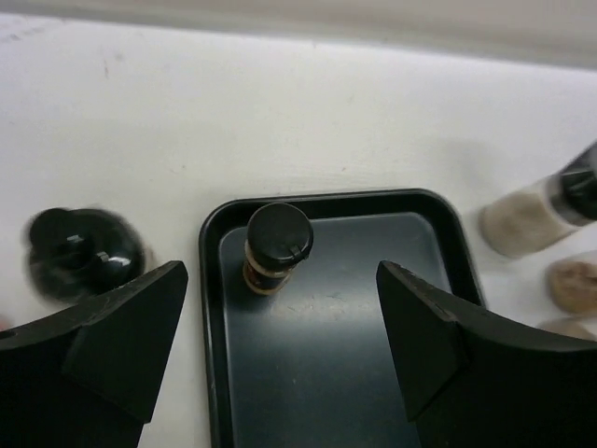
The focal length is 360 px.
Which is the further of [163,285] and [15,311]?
[15,311]

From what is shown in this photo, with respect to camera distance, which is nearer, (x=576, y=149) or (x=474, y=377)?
(x=474, y=377)

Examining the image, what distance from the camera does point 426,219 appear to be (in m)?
0.360

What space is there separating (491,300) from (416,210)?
110mm

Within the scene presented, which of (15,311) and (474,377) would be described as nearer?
(474,377)

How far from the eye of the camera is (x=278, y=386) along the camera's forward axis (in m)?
0.287

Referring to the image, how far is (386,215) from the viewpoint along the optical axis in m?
0.356

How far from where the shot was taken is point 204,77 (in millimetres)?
378

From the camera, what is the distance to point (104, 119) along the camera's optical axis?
1.123 ft

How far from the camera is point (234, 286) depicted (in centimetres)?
30.8

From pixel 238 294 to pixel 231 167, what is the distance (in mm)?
121

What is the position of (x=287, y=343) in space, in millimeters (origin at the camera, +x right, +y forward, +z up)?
(-3, 300, -94)

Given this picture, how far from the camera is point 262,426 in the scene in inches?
10.84

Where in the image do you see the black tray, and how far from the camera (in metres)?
(354, 308), 0.319 metres

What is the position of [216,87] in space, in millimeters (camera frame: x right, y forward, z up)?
(-78, 377, 147)

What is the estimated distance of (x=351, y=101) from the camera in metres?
0.400

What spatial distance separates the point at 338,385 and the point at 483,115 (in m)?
0.349

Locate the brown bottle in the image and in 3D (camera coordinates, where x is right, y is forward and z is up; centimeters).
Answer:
(277, 245), at (-0.8, 21.6, -1.0)

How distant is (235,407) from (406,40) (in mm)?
451
